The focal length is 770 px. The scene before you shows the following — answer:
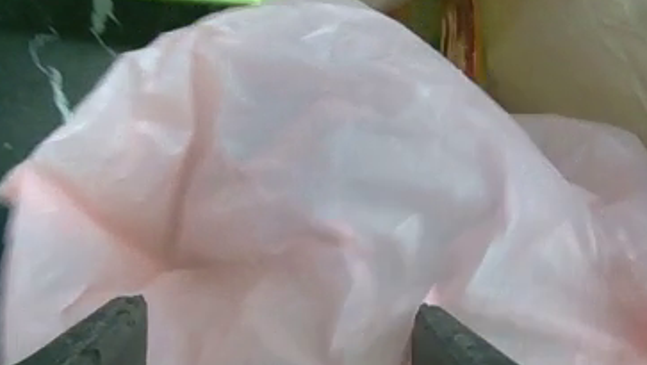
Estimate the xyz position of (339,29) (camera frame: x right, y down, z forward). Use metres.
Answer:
(0.003, -0.032, 0.162)

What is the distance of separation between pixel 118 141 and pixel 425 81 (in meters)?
0.064

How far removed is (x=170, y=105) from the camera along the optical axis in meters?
0.159

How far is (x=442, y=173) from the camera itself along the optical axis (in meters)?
0.153

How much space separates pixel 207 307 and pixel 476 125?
66 millimetres

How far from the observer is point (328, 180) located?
152mm

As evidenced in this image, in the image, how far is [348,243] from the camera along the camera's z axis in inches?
5.84

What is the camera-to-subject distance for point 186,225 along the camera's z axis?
0.521 ft

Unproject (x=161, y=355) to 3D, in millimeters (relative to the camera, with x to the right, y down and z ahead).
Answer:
(-33, 35, 155)

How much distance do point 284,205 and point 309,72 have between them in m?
0.028

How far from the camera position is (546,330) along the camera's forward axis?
14.3 cm

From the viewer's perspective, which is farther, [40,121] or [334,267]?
[40,121]

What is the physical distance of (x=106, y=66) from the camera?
1.500ft

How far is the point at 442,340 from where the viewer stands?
12.2 cm

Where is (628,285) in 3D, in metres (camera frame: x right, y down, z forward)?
(0.058, 0.020, 0.147)

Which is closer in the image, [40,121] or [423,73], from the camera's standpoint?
[423,73]

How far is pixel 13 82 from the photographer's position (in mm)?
444

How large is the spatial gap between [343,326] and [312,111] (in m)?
0.043

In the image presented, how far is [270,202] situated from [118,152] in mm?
34
